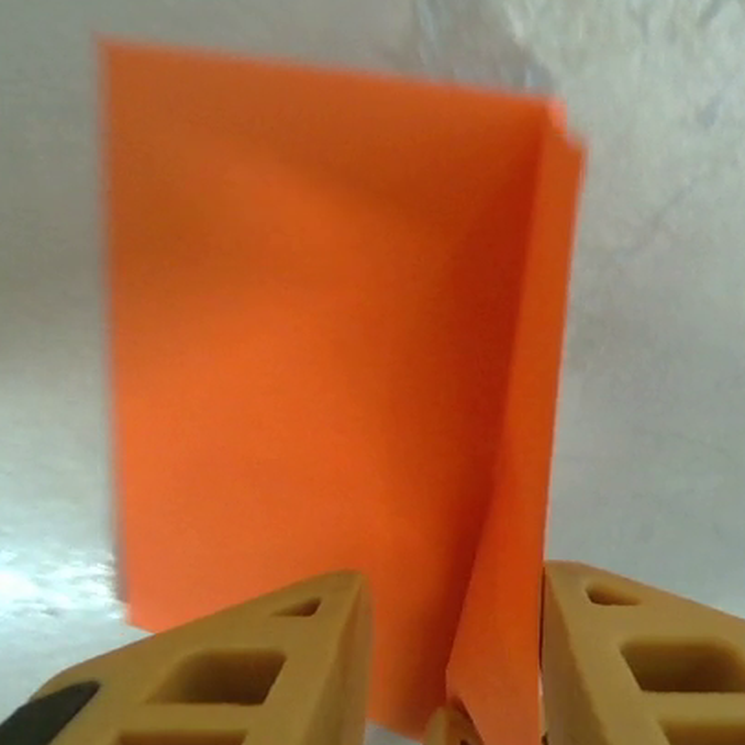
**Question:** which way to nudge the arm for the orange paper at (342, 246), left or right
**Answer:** left

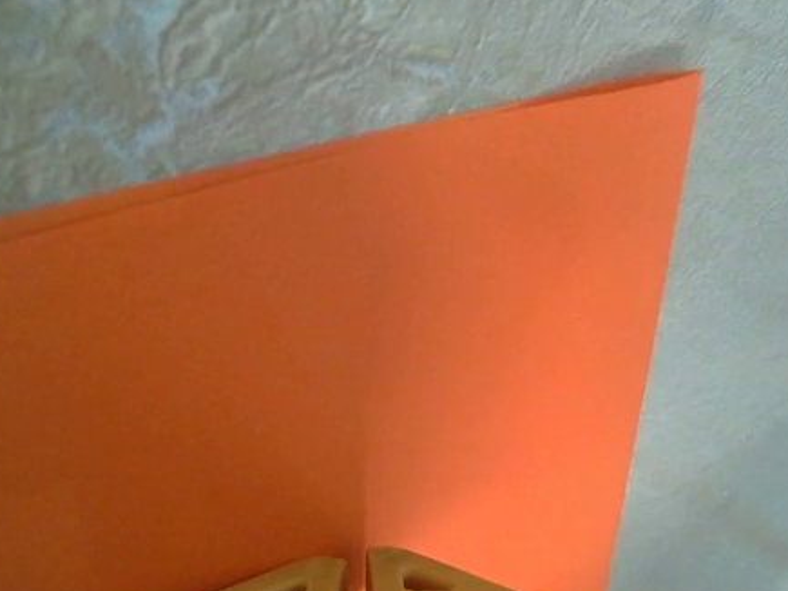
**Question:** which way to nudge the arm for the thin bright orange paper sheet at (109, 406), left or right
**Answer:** left

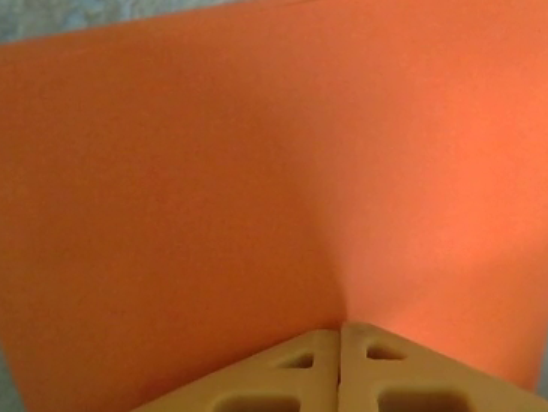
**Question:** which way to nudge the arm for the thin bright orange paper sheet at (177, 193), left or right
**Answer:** left

